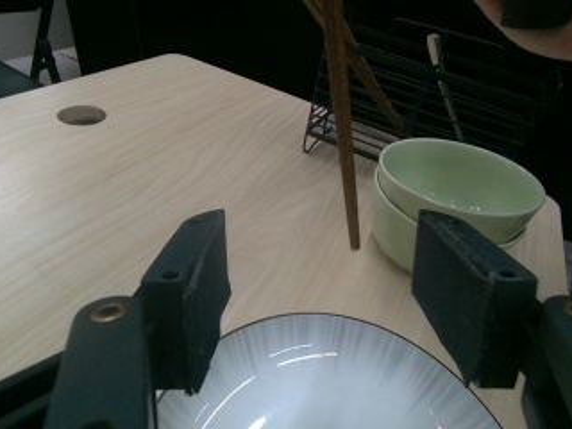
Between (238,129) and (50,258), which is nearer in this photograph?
(50,258)

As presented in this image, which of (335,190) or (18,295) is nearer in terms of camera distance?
(18,295)

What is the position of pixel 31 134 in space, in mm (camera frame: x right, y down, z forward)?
(-255, -80, 384)

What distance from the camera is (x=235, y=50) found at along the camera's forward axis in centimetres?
125.2

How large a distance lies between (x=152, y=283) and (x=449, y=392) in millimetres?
196

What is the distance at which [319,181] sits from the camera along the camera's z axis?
0.412 meters

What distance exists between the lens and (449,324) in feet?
0.276

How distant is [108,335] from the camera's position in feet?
0.198

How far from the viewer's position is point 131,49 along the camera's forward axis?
4.739 ft

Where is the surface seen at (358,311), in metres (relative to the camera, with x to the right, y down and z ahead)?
(0.053, 0.072, 0.285)

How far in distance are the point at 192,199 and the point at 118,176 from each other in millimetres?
74

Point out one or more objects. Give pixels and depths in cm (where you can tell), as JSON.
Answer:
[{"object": "stacked green bowls", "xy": [454, 183], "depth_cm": 34.2}, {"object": "black wire rack", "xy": [404, 72]}]

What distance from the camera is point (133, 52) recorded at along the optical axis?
1.457 meters

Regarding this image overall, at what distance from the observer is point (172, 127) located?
17.44 inches

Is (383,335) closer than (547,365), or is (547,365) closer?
(547,365)

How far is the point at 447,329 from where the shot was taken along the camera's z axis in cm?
8.5

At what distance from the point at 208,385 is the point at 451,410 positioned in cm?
12.9

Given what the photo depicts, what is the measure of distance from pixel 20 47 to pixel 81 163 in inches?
57.32
